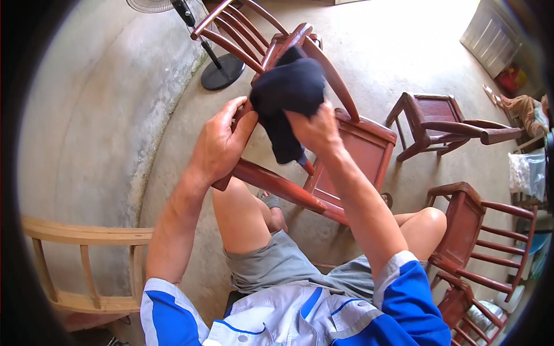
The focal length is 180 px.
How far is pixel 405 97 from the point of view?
0.618m

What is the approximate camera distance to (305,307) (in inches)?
10.44

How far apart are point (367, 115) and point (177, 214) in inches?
39.62

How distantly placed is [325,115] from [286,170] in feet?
2.198

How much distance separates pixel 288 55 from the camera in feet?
0.698

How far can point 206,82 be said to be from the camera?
1039mm

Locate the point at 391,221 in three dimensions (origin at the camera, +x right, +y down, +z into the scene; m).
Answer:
(0.165, 0.075, 0.247)

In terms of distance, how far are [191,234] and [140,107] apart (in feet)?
3.451

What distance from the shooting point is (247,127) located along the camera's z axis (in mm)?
237

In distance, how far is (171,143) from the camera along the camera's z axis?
1023 mm

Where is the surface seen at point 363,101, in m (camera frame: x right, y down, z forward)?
(0.434, -0.430, 0.910)

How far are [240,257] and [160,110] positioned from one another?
113.5 centimetres

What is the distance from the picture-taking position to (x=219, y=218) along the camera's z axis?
16.47 inches

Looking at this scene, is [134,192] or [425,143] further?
[134,192]

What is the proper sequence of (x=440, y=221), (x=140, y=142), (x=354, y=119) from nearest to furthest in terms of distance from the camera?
(x=440, y=221) → (x=354, y=119) → (x=140, y=142)

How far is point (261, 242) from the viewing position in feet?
1.440

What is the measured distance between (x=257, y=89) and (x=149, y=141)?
1183 millimetres

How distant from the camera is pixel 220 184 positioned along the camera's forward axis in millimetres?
264

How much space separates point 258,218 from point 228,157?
27.8 centimetres

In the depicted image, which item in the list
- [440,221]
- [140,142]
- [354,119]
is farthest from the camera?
[140,142]

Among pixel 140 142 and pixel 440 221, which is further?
pixel 140 142

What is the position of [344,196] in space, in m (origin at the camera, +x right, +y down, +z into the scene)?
(0.089, 0.034, 0.275)
